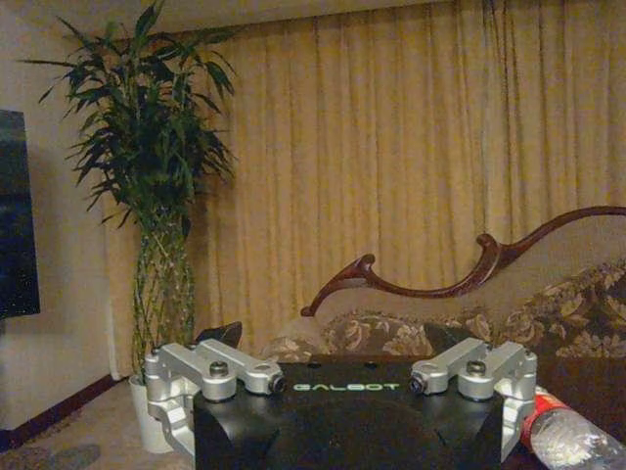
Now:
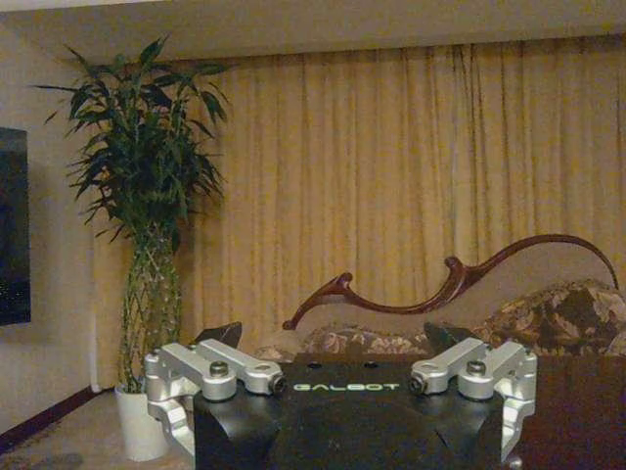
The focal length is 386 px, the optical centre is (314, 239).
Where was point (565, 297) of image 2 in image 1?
[619, 277]
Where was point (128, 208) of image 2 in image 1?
[133, 191]
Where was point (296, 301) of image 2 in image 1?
[316, 285]
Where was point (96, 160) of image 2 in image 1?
[97, 140]
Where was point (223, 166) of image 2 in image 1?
[233, 143]
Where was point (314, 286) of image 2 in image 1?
[334, 269]
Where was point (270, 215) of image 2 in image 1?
[285, 195]
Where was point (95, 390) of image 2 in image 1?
[115, 377]
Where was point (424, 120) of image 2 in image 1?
[450, 85]
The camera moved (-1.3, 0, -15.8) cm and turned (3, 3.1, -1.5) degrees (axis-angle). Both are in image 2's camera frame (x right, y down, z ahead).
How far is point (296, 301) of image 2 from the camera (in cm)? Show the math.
Same point in image 1: (316, 285)
Lens distortion: small
Without the rotation = (316, 285) rotated by (-3, -3.1, 1.5) degrees = (294, 305)
Shift in y = 305 - 301 = 4 px, too small to triangulate
Depth: about 261.4 cm
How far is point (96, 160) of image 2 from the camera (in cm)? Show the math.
Same point in image 1: (97, 140)
Lens distortion: small
Without the rotation = (97, 140) rotated by (-3, -3.1, 1.5) degrees = (74, 152)
Shift in x = 74 - 96 = -22 px
Pixels from centre = 74 - 314 = -240 px
Depth = (focal length * move right - pixels from centre * move ahead) / shift = (386 * (-1.3) - (-240) * (-15.8)) / (-22) = (-501.8 - 3792) / (-22) = -4293.8 / (-22) = 195.2 cm
